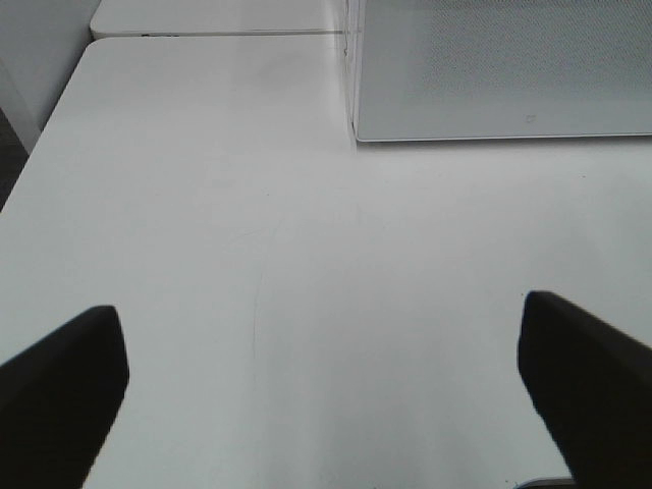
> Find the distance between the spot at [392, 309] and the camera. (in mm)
418
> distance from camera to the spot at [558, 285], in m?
0.432
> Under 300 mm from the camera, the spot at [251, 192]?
No
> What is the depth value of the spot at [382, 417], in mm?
361
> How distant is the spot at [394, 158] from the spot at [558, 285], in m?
0.205
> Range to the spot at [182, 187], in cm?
51.3
